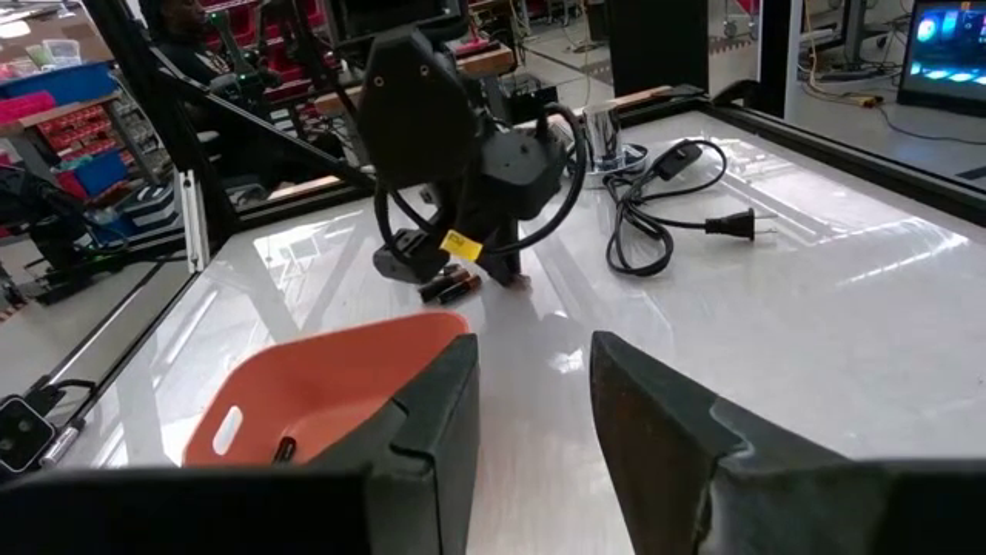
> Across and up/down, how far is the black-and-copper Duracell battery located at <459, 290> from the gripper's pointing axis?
3.8cm to the left / 10.7cm down
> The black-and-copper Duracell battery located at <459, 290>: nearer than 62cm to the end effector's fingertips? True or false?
true
